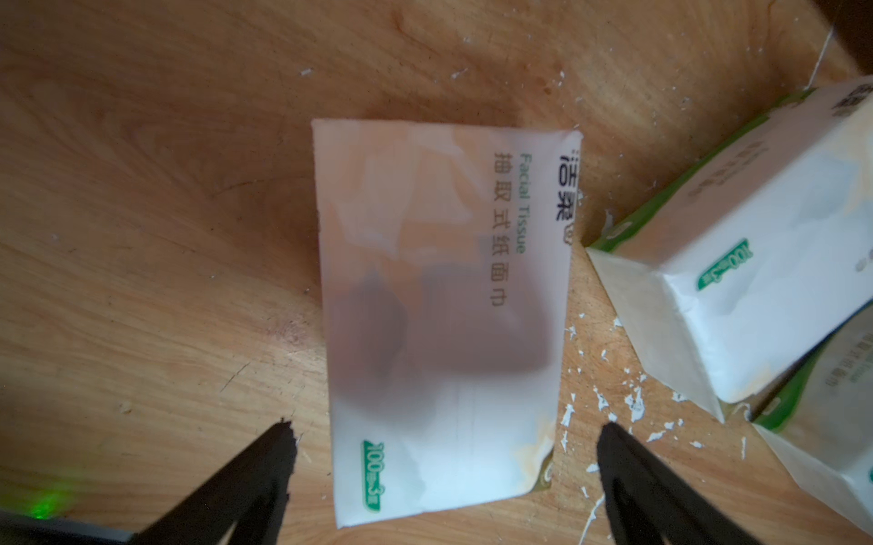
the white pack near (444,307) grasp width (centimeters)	8.1
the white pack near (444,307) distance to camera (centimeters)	9.8
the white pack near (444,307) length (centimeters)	12.6
